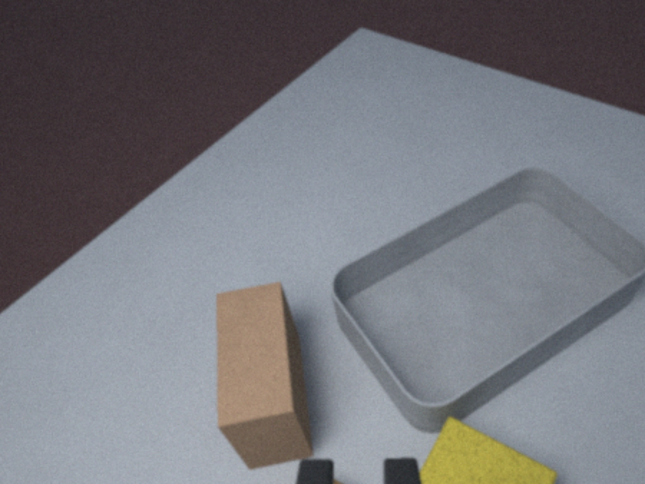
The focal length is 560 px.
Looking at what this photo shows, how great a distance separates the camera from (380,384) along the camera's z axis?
1.600ft

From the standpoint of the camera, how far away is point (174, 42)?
2212 mm

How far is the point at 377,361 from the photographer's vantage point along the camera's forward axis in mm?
455

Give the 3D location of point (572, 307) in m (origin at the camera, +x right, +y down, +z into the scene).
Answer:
(0.236, 0.062, 0.506)

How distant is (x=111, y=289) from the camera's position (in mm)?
603

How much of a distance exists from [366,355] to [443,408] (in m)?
0.09

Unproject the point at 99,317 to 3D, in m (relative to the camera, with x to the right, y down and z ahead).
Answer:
(-0.221, 0.076, 0.582)

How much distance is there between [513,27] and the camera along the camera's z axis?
199.5cm

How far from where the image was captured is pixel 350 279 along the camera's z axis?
0.53 metres

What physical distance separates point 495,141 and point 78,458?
54.9 centimetres

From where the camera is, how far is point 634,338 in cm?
48.0

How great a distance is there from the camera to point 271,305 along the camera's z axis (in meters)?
0.45
